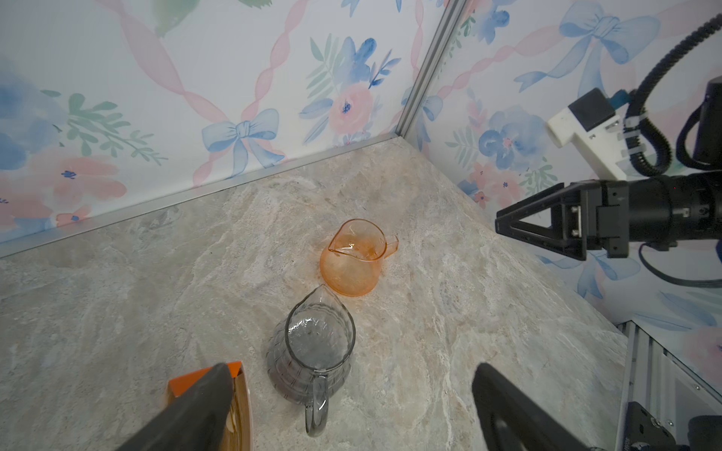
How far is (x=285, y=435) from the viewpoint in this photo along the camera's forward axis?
288mm

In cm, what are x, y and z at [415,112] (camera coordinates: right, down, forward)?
(18.4, -33.8, 76.8)

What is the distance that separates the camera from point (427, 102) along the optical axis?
74.2cm

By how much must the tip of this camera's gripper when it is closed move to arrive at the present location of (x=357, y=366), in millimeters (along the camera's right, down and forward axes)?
(4, 127, 260)

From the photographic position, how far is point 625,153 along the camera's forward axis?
233 millimetres

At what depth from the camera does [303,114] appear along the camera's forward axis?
1.752 feet

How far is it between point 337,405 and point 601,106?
1.358 ft

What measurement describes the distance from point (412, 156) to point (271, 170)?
1.303ft

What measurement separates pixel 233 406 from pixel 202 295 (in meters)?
0.184

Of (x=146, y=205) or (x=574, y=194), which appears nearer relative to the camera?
(x=574, y=194)

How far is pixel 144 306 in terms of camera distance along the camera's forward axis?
12.70 inches

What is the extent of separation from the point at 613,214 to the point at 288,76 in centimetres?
48.7

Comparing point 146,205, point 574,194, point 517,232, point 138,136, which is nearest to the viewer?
point 574,194

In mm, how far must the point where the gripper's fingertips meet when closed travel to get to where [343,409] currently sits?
277

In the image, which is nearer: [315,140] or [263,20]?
[263,20]

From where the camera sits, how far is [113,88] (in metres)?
0.310

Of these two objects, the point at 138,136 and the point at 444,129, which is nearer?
the point at 138,136

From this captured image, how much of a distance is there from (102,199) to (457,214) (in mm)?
677

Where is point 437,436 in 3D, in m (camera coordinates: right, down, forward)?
(0.108, 0.253, 0.331)

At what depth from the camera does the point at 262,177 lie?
0.512 meters

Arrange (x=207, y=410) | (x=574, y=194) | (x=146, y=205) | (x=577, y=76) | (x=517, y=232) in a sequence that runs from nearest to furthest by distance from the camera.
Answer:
(x=207, y=410) < (x=574, y=194) < (x=517, y=232) < (x=146, y=205) < (x=577, y=76)

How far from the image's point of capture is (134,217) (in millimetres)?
389

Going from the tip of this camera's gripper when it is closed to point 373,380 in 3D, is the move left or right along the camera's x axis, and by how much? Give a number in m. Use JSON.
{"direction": "right", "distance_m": 0.026}

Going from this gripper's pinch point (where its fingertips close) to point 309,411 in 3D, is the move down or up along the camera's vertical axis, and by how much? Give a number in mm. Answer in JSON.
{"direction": "down", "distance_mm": 137}

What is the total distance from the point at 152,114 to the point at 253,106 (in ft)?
0.492

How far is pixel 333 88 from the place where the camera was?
1.769 ft

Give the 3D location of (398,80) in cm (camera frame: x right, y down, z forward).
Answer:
(11.2, -37.0, 66.2)
